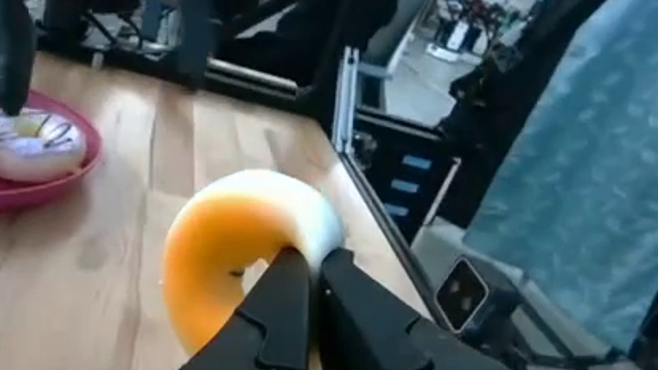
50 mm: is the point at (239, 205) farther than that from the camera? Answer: yes
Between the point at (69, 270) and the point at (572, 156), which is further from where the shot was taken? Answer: The point at (572, 156) is farther.
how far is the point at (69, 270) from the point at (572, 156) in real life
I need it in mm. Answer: The distance is about 2458 mm.
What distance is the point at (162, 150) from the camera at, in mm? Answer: I'd estimate 494 mm.
